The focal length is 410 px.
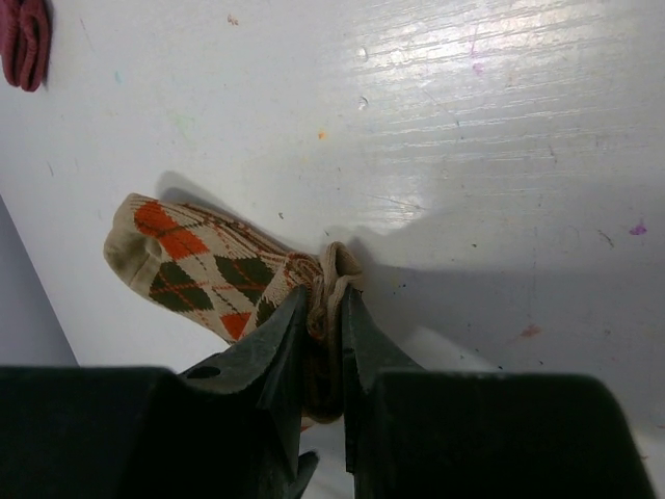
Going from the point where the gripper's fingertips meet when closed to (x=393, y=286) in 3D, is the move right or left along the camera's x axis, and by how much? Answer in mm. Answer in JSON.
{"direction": "right", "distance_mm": 24}

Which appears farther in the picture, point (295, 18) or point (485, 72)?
point (295, 18)

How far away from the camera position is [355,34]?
120mm

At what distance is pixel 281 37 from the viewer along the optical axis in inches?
5.43

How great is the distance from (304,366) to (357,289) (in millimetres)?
43

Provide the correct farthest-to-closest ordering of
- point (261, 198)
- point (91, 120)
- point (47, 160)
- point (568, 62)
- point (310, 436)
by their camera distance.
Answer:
point (47, 160)
point (91, 120)
point (310, 436)
point (261, 198)
point (568, 62)

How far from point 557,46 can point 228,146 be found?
131mm

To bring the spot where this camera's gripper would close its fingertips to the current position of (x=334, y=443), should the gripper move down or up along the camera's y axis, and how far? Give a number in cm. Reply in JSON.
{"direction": "down", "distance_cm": 8.5}

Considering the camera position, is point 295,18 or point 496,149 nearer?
point 496,149

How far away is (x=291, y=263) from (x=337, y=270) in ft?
0.057

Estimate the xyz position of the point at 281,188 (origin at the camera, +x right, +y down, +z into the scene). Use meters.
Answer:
(-0.024, -0.024, 0.166)

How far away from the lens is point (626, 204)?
0.093 m

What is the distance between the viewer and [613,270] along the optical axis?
100 mm

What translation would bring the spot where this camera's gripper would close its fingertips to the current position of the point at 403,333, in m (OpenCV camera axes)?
(0.029, 0.014, 0.004)

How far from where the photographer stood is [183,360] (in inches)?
12.15

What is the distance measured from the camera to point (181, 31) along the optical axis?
0.170 metres

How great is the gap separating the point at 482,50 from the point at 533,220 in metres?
0.045

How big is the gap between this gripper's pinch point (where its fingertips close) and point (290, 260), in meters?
0.020

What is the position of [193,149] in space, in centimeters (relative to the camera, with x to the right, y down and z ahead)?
(-7.0, -4.7, 19.5)

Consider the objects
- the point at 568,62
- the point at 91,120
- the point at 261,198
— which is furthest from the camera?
the point at 91,120

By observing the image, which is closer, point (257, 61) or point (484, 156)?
point (484, 156)

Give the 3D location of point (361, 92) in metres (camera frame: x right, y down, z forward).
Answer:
(0.006, -0.048, 0.127)

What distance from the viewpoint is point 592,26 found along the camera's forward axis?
0.280 feet

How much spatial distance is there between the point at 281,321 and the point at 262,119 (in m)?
0.087

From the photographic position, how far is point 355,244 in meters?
0.152

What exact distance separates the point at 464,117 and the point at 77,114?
0.867 ft

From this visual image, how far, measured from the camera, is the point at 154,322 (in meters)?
0.317
